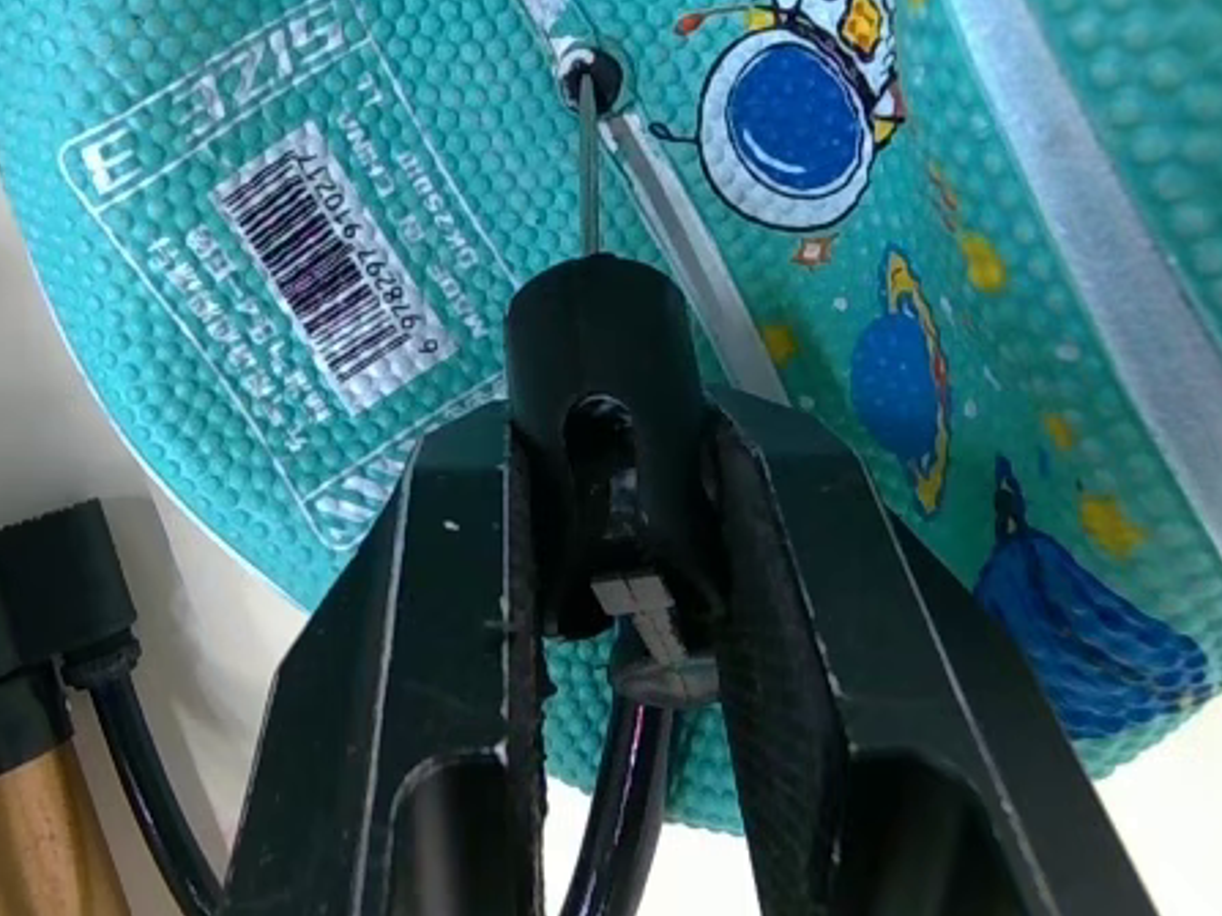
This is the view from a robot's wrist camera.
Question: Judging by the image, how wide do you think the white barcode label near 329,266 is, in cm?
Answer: about 1.3 cm

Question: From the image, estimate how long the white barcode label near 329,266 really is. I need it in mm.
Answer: about 30 mm

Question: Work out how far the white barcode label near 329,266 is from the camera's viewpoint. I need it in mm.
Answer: about 122 mm

